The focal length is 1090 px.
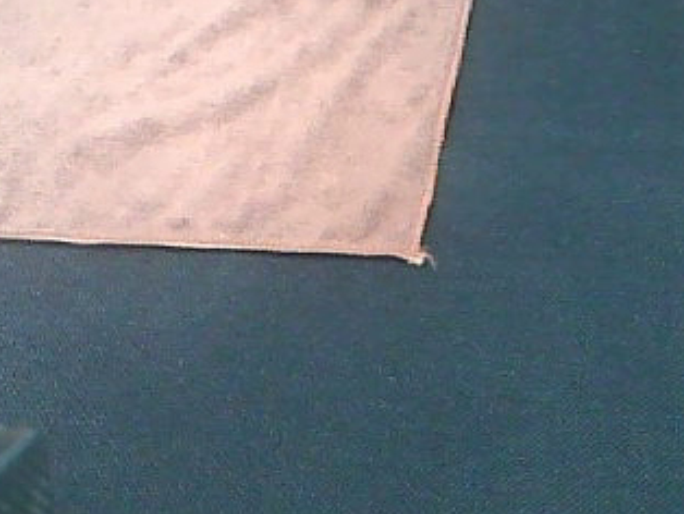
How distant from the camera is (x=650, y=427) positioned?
38.9 cm

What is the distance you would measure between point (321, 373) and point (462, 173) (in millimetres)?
114

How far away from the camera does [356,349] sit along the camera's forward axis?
421mm

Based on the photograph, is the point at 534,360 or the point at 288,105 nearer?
the point at 534,360

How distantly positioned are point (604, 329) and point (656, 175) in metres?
0.083

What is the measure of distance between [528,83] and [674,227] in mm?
103

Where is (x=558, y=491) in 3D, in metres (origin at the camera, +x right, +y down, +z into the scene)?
(0.075, 0.081, 0.378)

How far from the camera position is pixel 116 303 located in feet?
1.464

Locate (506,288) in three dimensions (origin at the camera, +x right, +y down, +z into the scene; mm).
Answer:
(65, 13, 431)

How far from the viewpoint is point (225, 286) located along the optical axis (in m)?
0.446

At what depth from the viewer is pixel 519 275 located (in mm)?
435

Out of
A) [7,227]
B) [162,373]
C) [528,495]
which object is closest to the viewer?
[528,495]

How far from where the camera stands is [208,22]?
54.7cm

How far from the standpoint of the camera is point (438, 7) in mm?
539

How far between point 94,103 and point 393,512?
0.829 ft

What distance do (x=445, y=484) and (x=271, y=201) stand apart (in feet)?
0.496

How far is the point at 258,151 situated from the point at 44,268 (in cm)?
10.5

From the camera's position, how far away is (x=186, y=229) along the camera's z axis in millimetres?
466

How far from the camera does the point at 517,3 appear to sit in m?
0.535

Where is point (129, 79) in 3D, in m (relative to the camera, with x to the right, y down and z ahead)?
(-0.103, -0.086, 0.528)

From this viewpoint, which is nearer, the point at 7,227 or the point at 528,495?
the point at 528,495

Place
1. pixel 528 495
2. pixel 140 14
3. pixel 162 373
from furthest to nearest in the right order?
pixel 140 14 → pixel 162 373 → pixel 528 495

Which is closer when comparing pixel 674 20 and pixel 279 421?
pixel 279 421
